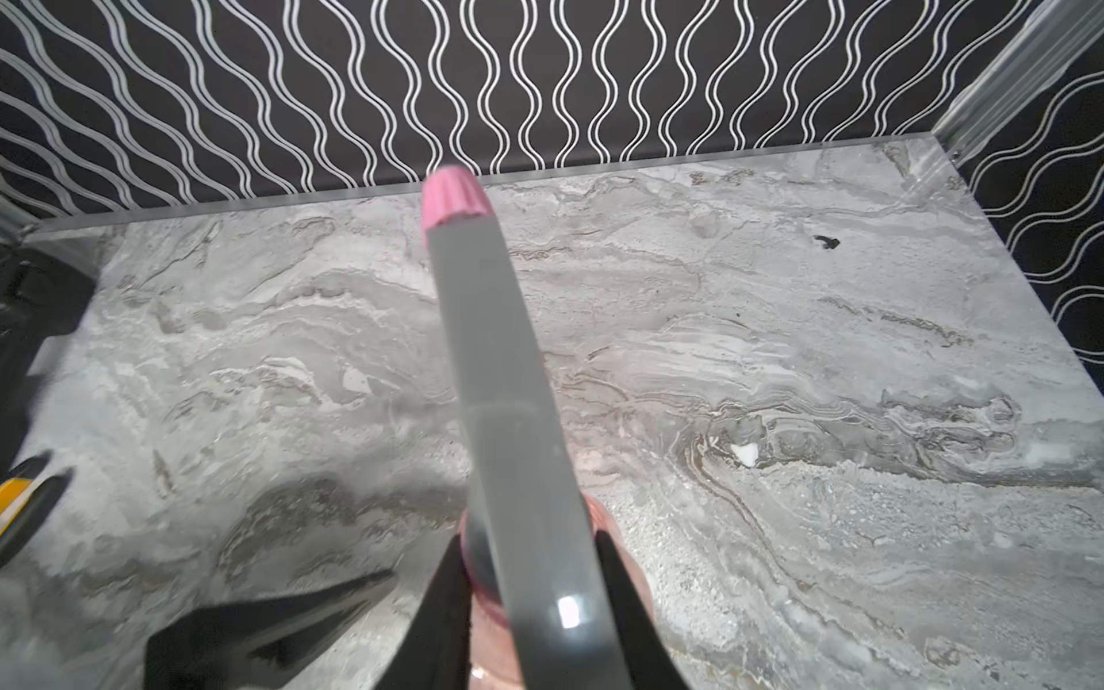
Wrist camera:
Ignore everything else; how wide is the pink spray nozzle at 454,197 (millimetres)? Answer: About 14 millimeters across.
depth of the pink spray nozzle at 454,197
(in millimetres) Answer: Somewhere near 88 millimeters.
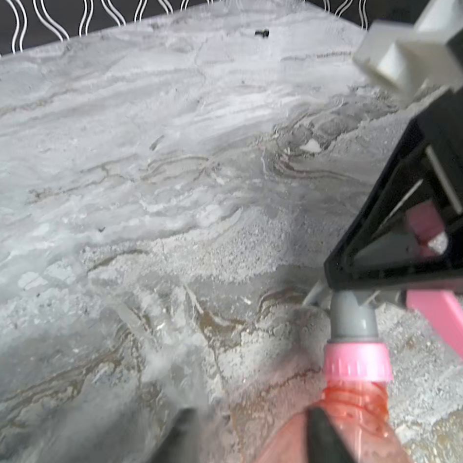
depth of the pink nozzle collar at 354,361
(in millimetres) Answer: Somewhere near 148 millimeters.
